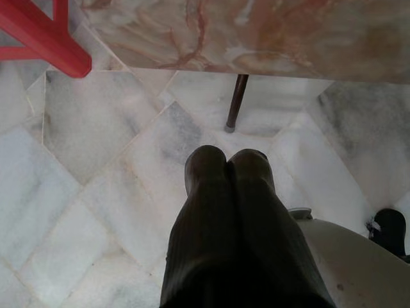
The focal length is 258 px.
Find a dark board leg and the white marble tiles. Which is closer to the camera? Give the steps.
Dark board leg: pixel (236, 102), depth ≈ 54.1 cm
White marble tiles: pixel (96, 129), depth ≈ 68.8 cm
Comparison: 54.1 < 68.8
Closer to the camera: dark board leg
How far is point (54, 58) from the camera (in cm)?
60.5
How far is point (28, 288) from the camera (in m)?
0.68
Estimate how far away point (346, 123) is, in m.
0.64
